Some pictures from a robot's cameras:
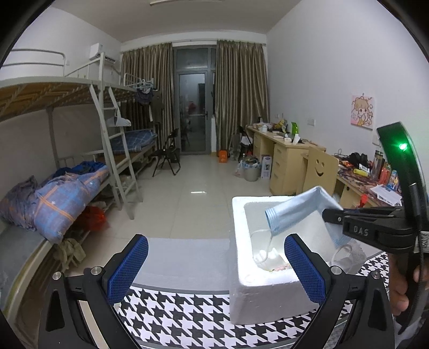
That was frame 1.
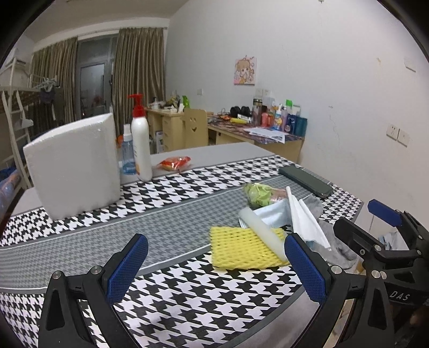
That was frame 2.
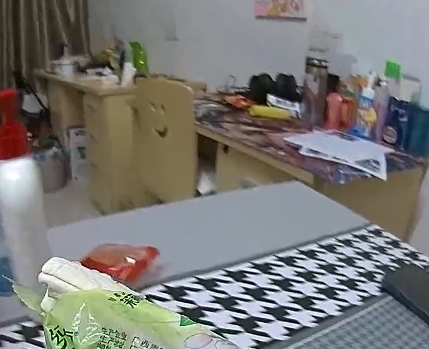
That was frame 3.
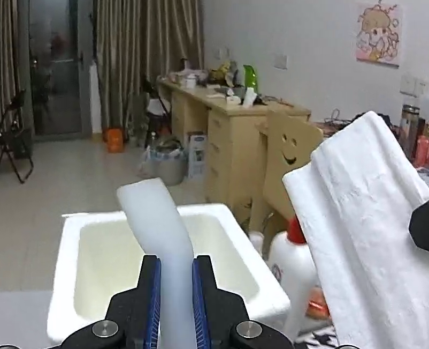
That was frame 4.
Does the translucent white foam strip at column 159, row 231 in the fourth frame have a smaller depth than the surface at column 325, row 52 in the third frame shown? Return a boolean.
True
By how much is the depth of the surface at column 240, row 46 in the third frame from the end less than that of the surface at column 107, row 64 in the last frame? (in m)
2.070
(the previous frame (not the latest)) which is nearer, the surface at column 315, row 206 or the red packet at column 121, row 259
red packet at column 121, row 259
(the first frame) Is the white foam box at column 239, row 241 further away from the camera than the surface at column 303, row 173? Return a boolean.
False
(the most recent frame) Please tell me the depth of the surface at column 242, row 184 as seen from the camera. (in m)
1.975
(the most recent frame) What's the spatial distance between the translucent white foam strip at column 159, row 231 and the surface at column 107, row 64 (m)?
3.586
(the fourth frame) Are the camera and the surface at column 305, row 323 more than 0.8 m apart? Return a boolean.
False
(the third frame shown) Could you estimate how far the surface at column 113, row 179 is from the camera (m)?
1.847
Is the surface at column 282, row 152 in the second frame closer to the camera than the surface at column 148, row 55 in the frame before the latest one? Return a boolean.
True
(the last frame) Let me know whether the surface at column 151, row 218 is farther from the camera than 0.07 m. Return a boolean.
True
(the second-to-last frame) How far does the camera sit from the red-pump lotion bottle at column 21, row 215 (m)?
0.260
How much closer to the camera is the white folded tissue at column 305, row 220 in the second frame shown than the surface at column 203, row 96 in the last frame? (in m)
2.059
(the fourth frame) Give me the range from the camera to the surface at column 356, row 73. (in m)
1.599
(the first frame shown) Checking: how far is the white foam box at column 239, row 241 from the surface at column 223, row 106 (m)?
3.523
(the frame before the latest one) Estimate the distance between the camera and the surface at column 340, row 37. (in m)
1.291
